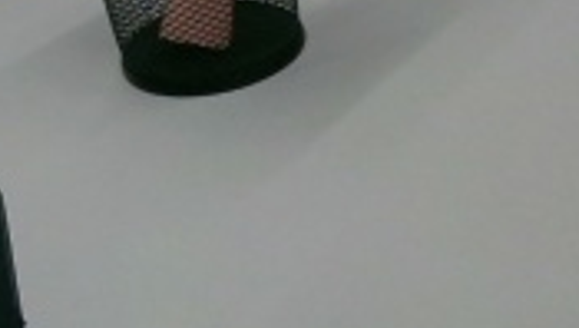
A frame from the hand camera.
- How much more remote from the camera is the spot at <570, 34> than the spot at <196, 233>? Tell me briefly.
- 0.078 m.
